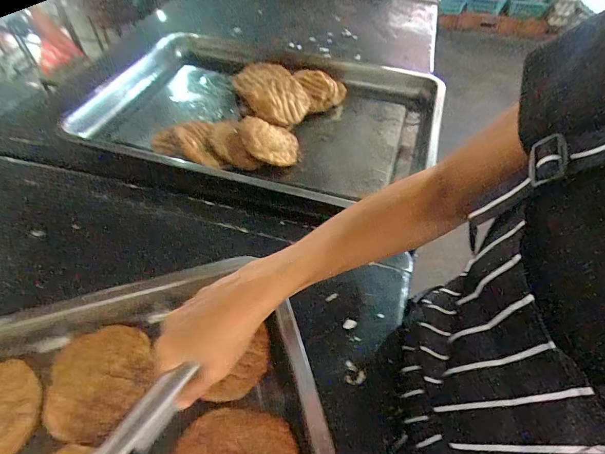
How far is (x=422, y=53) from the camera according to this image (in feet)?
3.277

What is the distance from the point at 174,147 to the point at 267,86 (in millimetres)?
206

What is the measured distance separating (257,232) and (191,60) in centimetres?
59.1

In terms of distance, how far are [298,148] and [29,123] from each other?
1.838m

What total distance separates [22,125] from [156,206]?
1.828m

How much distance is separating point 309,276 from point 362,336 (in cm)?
16.3

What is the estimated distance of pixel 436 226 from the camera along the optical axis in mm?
330

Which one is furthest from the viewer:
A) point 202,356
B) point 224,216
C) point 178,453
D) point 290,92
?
point 290,92

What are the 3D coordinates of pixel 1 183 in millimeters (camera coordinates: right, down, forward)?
(-455, -66, 537)

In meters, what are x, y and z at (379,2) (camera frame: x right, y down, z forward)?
(0.240, -0.695, 1.100)

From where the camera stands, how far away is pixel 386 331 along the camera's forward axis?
16.32 inches

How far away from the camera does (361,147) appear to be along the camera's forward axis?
0.652 metres

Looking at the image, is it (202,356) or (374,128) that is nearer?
(202,356)

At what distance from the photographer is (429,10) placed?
1.072 meters

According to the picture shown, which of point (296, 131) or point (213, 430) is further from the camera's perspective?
point (296, 131)

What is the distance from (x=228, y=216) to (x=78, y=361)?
24.1 cm

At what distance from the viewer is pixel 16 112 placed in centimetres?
171.9

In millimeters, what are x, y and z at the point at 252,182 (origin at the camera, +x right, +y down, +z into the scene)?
(-70, -63, 499)

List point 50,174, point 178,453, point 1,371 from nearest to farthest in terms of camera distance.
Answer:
1. point 178,453
2. point 1,371
3. point 50,174

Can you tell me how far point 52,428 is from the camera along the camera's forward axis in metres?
0.327

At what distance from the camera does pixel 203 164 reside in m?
0.526

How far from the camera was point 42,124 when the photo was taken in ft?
6.031
